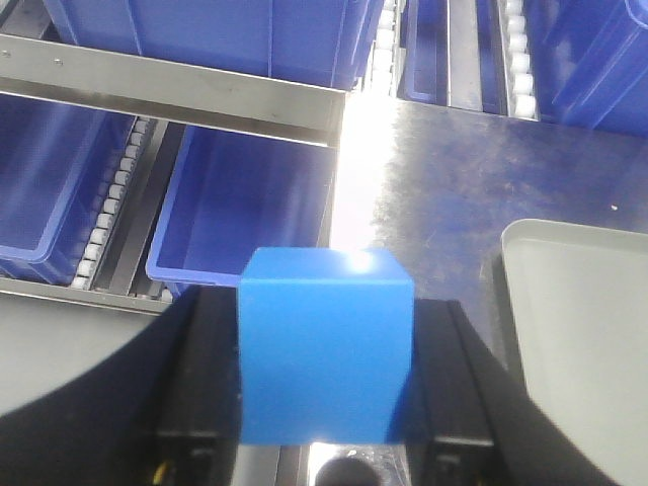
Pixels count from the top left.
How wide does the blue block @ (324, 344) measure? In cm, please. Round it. Something like 3 cm.
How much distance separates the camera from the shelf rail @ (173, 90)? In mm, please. I'd estimate 554 mm.
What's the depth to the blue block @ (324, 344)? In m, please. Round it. 0.09 m.
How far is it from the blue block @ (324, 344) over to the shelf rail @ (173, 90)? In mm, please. Estimated: 514 mm.
